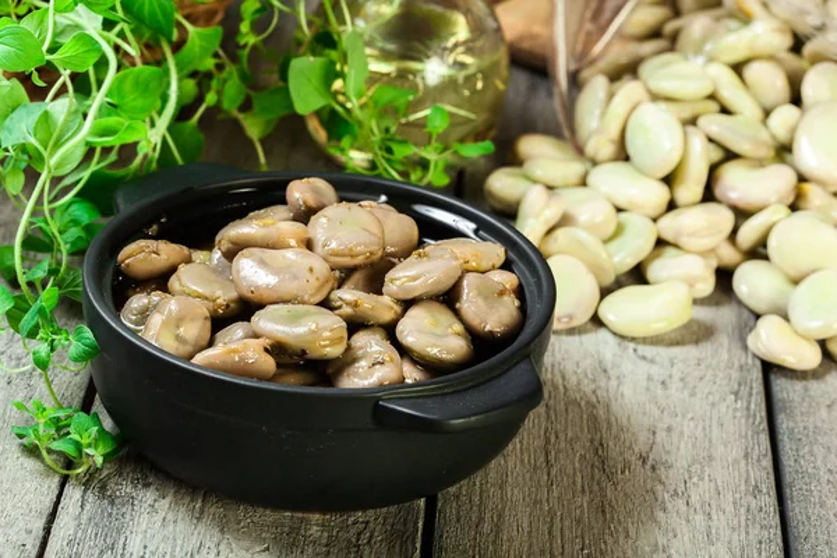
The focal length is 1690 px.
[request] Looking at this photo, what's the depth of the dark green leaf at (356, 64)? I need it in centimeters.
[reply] 58.7 cm.
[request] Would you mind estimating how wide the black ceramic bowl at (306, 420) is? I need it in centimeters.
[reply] 11.7 cm.
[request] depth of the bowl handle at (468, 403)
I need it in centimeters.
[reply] 42.8 cm.
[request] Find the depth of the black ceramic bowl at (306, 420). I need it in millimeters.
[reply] 426 mm.
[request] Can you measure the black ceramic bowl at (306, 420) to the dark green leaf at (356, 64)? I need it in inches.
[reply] 7.7 in.
